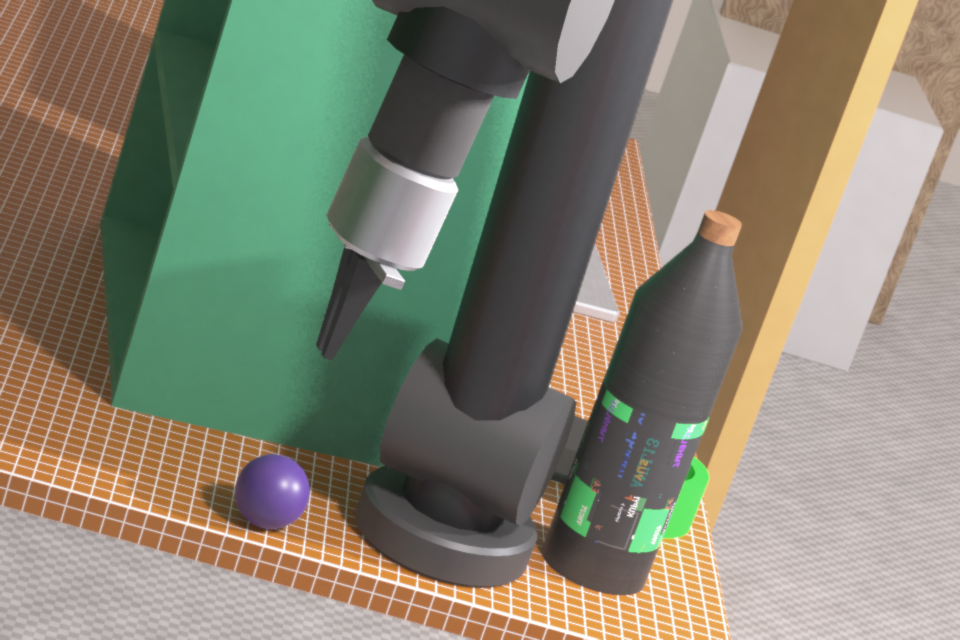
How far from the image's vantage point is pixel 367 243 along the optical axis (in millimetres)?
1606

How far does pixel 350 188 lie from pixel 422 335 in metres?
0.655

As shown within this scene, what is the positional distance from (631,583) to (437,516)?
0.177 metres

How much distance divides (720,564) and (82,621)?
1.203m

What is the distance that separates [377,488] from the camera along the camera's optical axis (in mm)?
2187

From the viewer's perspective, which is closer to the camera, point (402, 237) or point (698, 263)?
point (402, 237)

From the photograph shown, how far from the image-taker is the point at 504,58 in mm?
1578

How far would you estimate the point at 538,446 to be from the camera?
2.119 metres

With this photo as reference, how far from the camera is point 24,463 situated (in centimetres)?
211.5

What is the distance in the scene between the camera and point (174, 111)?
2336mm

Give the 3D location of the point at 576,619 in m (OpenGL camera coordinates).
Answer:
(0.074, -0.230, -2.168)

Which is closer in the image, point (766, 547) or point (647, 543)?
point (647, 543)

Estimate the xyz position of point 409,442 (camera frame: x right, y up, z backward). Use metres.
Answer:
(-0.054, -0.093, -2.144)

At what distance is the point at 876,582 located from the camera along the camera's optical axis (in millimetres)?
4589

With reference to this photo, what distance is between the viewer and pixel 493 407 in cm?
212.3

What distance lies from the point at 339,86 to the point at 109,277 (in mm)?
388

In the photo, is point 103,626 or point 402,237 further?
point 103,626
